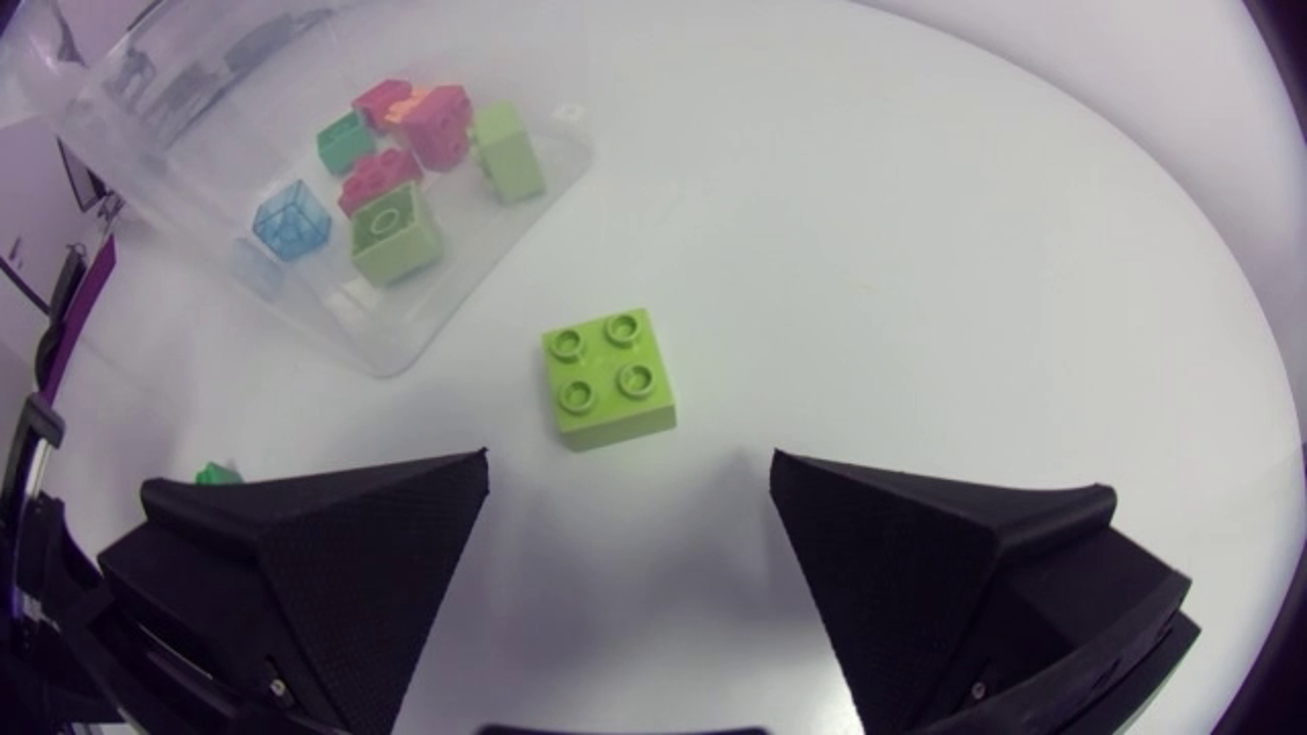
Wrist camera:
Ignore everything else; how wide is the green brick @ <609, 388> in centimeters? ~3.0 centimeters.
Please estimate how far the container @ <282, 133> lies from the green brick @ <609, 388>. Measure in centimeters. ~33.4 centimeters.
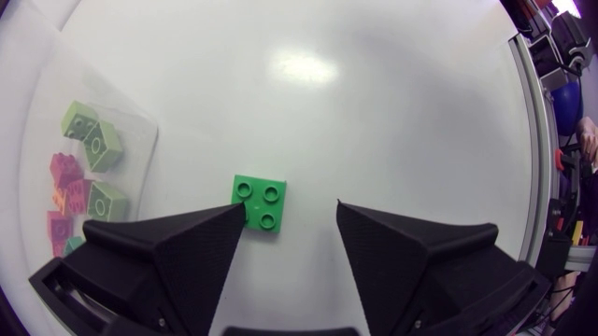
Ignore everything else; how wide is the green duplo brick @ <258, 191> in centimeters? ~3.1 centimeters.
